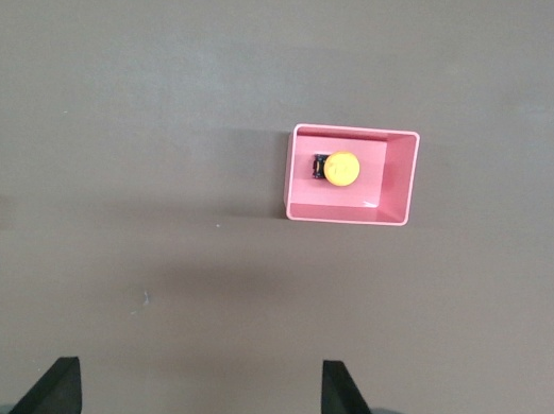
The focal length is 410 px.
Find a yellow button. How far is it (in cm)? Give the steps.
Pixel: (341, 166)
Opposite edges: (324, 168), (359, 168)
Size in pixels = 359 - 324 = 35 px
Physical size: about 3.9 cm
Distance = focal length * physical size / size in pixels = 410 * 3.9 / 35 = 45.7 cm
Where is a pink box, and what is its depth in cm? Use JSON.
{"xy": [376, 199], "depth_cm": 54.5}
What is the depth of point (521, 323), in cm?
59.2
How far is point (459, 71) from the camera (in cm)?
51.9
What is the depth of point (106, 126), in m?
0.513
